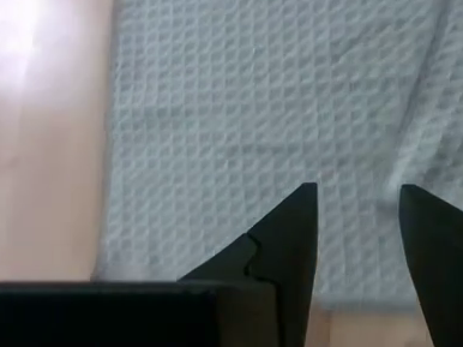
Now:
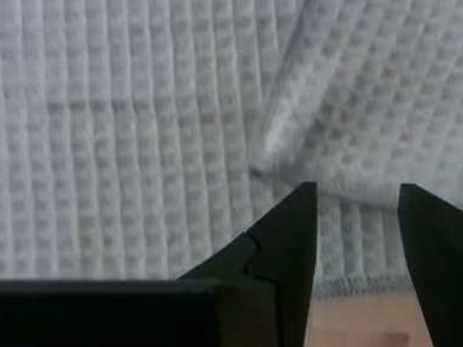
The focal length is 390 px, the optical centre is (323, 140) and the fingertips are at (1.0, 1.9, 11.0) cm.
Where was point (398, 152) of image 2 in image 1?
out of view
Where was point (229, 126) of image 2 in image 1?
[361, 167]
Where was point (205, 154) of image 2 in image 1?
[341, 188]
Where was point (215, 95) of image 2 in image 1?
[349, 143]
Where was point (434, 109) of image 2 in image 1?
out of view
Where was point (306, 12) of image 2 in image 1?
[423, 73]
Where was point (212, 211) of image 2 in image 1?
[346, 234]
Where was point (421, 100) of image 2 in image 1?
out of view
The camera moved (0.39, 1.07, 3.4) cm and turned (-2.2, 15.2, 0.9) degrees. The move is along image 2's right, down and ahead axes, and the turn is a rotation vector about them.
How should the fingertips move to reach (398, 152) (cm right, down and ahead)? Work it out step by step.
Match in image 1: out of view, so can't triangulate
Estimated depth ≈ 14.2 cm
Right of the camera = (x − centre x) × depth / focal length = (398 − 323) × 14.2 / 390 = 2.7 cm
Down from the camera = (y − centre y) × depth / focal length = (152 − 140) × 14.2 / 390 = 0.4 cm
Offset = (right, down, depth) − fingertips = (2.7, 0.4, 14.2) − (1.0, 1.9, 11.0) = (1.7, -1.5, 3.2) cm
Between the fingers? no
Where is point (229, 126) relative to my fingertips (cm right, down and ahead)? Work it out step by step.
Match in image 1: (361, 167)
Lens distortion: small
Corrected for the turn = (361, 167) rotated by (2.2, -15.2, -0.9) degrees = (257, 152)
Shift in x = 257 − 229 = 28 px
Pixels from centre = 257 − 323 = -66 px
Depth = (focal length × move right − pixels from centre × move ahead) / shift = (390 × 0.39 − (-66) × 3.4) / 28 = (152.1 − (-224.4)) / 28 = 376.5 / 28 = 13.4 cm
Right of the camera = (x − centre x) × depth / focal length = (229 − 323) × 13.4 / 390 = -3.2 cm
Down from the camera = (y − centre y) × depth / focal length = (126 − 140) × 13.4 / 390 = -0.5 cm
Offset = (right, down, depth) − fingertips = (-3.2, -0.5, 13.4) − (1.0, 1.9, 11.0) = (-4.2, -2.4, 2.4) cm
Between the fingers? no
